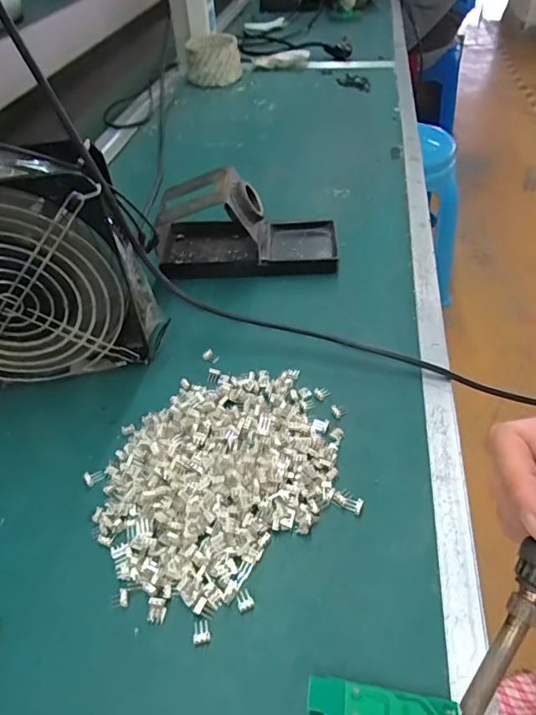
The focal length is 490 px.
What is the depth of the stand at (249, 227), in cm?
43.7
